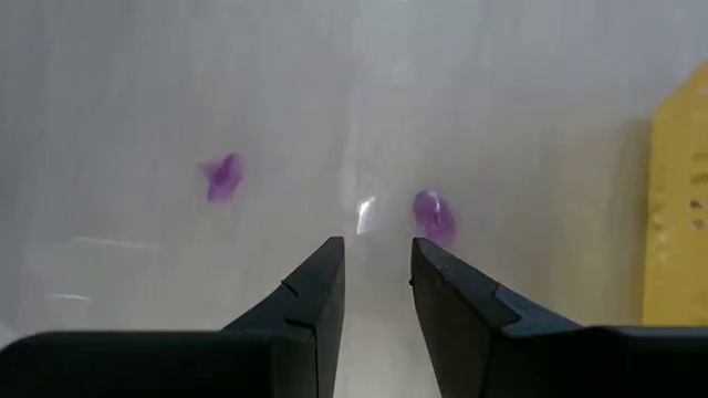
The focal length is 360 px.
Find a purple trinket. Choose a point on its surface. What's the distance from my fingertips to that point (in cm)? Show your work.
Where the fingertips would meet: at (386, 257), depth ~ 10.9 cm
Purple trinket: at (435, 216), depth ~ 15.0 cm
Ahead = object depth - fingertip depth = 15.0 - 10.9 = 4.1 cm
Right of the fingertips ~ 2.4 cm
Down from the fingertips ~ -1.0 cm
Straight-line distance = sqrt(ahead**2 + right**2 + down**2) = sqrt(4.1**2 + 2.4**2 + (-1.0)**2) = 4.9 cm
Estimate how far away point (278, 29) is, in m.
0.169
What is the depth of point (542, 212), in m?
0.144
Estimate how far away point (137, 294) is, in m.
0.168
